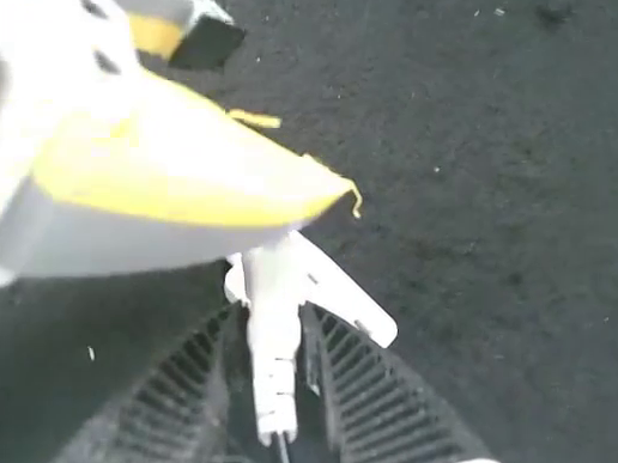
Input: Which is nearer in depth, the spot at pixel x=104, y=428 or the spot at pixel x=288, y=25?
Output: The spot at pixel x=104, y=428.
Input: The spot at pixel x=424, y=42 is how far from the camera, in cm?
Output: 22.5 cm.
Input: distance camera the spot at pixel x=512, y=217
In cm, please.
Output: 20.6 cm.
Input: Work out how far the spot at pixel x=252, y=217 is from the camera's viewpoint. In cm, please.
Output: 8.9 cm.
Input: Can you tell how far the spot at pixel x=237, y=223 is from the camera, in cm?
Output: 8.8 cm.
